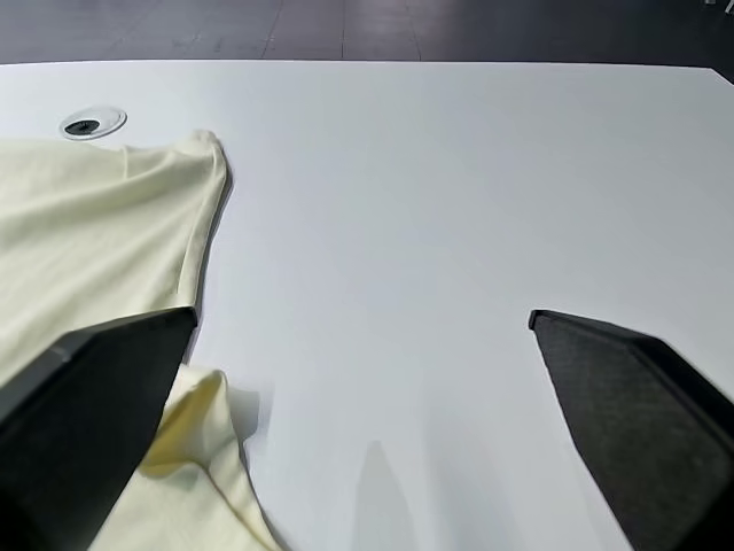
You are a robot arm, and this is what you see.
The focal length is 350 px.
1. is the surface at (38, 420) more distant from the lens than the surface at (366, 466)
no
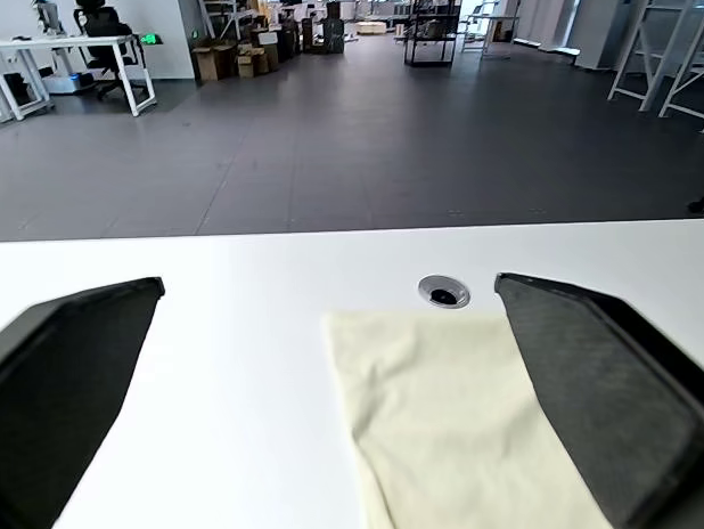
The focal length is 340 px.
2. is the surface at (476, 482) more distant from the lens than the surface at (366, 247)
no
